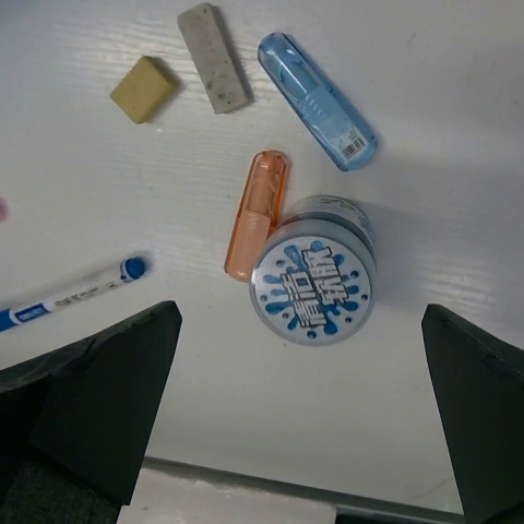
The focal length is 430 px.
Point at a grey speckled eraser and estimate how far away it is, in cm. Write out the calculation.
Position in the image: (204, 37)
Edge pixels: (196, 65), (228, 52)
Apparent span = √((228 - 196)² + (65 - 52)²) = 35 px
Actual span ≈ 2.0 cm
Distance = focal length · actual span / apparent span = 430 · 2.0 / 35 = 24.6 cm
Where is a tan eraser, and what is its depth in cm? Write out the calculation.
Position in the image: (146, 86)
Edge pixels: (124, 111), (163, 69)
Apparent span = √((163 - 124)² + (111 - 69)²) = 57 px
Actual span ≈ 3.4 cm
Distance = focal length · actual span / apparent span = 430 · 3.4 / 57 = 25.6 cm
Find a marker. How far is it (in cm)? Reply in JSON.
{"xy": [110, 278], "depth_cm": 29.0}
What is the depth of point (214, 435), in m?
0.349
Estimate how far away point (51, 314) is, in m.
0.322
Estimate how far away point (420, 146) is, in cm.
24.8
